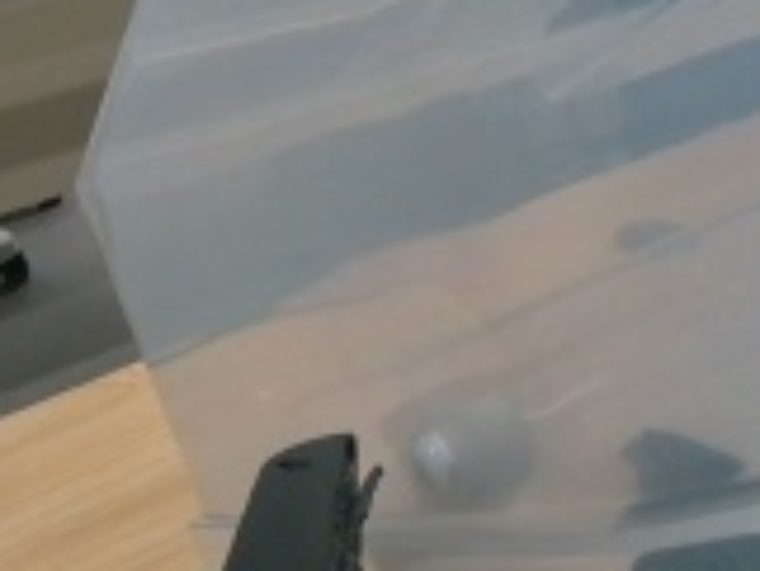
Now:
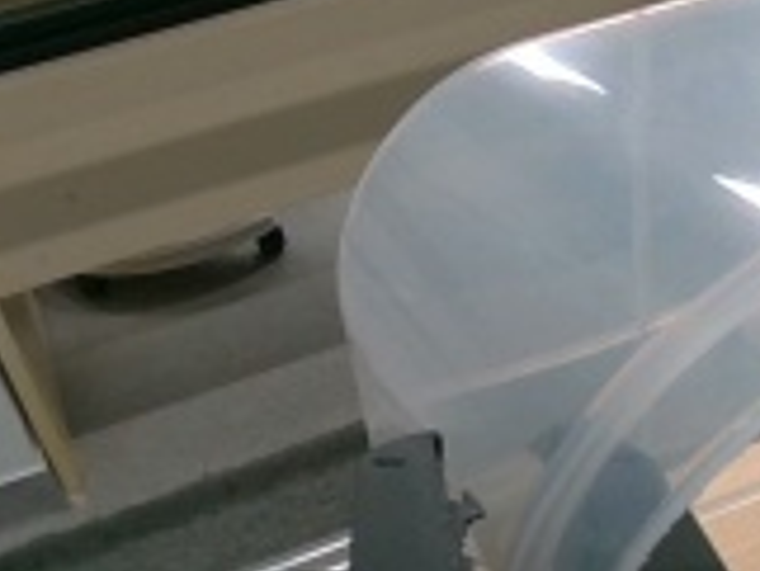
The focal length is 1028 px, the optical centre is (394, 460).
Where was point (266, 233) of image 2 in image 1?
[7, 260]
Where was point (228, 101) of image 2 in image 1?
out of view
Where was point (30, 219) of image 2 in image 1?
out of view
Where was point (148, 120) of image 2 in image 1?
out of view
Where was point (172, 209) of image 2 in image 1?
out of view
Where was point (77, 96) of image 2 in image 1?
out of view
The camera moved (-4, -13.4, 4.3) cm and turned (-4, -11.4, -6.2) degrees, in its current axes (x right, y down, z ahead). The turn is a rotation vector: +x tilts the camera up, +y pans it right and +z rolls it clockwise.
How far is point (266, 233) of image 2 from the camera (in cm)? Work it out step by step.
Same point in image 1: (7, 260)
Lens distortion: small
With the camera's turn undone = (7, 260) rotated by (4, 11.4, 6.2) degrees = (249, 168)
Disparity in y = 168 - 233 = -65 px
Pixels from centre = 168 - 460 = -292 px
Depth = (focal length * move down - pixels from centre * move ahead) / disparity = (1028 * (-13.4) - (-292) * 4.3) / (-65) = (-13775.2 - (-1255.6)) / (-65) = -12519.6 / (-65) = 192.6 cm
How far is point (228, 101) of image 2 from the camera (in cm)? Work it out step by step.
Same point in image 1: out of view, so can't triangulate
Depth ~ 124.4 cm
